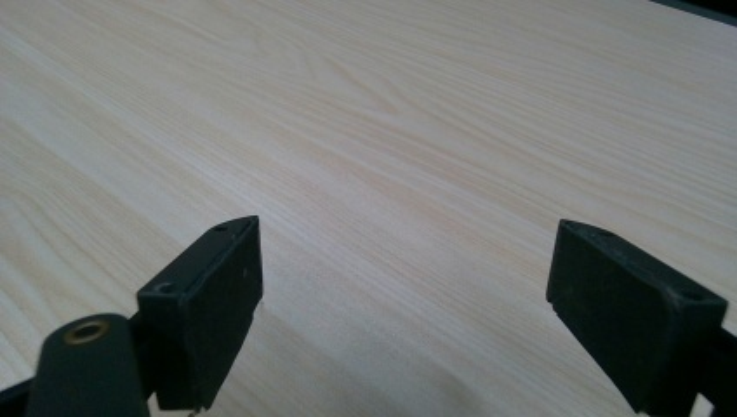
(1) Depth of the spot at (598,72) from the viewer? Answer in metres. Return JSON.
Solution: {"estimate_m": 0.282}
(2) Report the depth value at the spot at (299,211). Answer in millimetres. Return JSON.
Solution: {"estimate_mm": 165}
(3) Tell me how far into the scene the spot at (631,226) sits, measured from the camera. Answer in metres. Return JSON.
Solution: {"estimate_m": 0.181}
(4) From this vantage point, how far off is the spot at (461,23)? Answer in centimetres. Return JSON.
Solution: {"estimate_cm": 30.7}
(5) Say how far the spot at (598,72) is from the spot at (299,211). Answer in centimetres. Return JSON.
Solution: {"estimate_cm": 25.6}
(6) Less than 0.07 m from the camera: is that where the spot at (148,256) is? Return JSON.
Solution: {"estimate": false}
